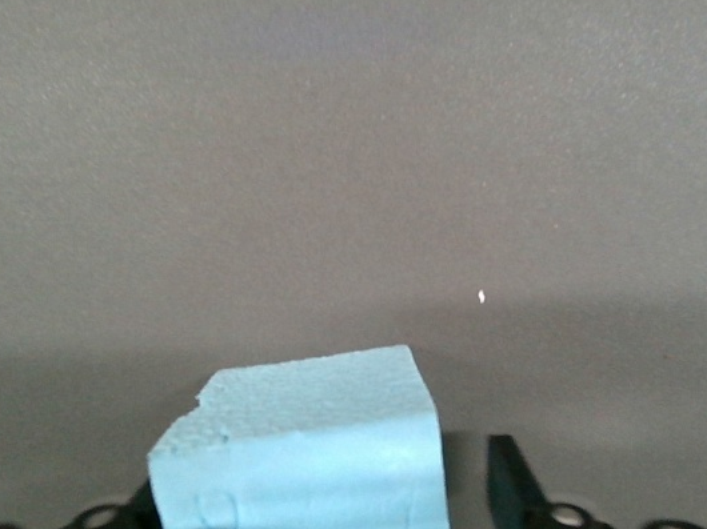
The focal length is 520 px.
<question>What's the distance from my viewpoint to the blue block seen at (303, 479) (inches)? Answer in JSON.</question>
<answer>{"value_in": 4.0}</answer>
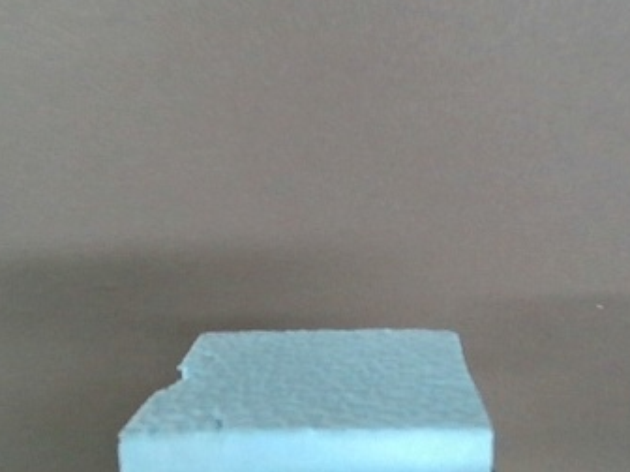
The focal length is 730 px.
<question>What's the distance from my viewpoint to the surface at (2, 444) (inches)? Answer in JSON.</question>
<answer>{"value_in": 12.7}</answer>
